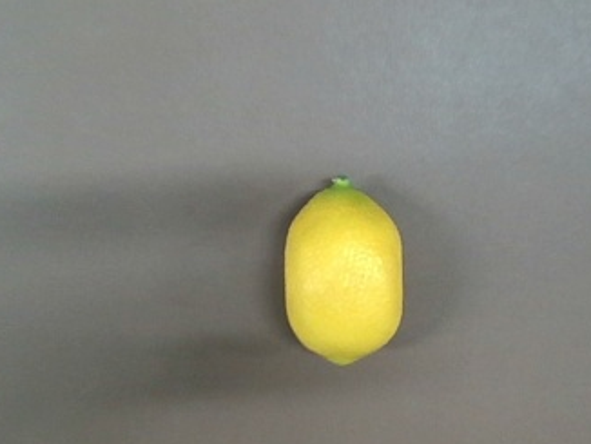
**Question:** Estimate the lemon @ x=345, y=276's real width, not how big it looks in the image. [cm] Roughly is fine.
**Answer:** 6

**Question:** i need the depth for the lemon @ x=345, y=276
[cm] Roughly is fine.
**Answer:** 33

